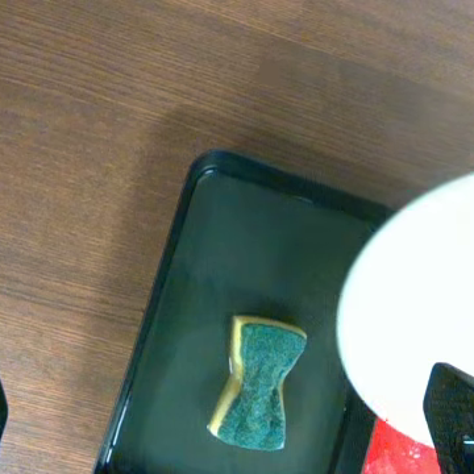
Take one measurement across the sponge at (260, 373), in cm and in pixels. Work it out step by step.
Real size ~ 9.5 cm
Endpoints: (242, 448), (273, 320)
Size in pixels = sqrt((273 - 242)**2 + (448 - 320)**2) = 132 px
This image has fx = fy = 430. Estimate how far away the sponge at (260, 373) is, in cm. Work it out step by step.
Depth = focal length * real size / size in pixels = 430 * 9.5 / 132 = 30.9 cm
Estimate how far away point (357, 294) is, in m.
0.232
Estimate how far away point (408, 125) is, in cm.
37.7
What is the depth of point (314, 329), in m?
0.349
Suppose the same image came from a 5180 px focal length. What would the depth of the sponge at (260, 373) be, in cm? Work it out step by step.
Depth = focal length * real size / size in pixels = 5180 * 9.5 / 132 = 372.8 cm
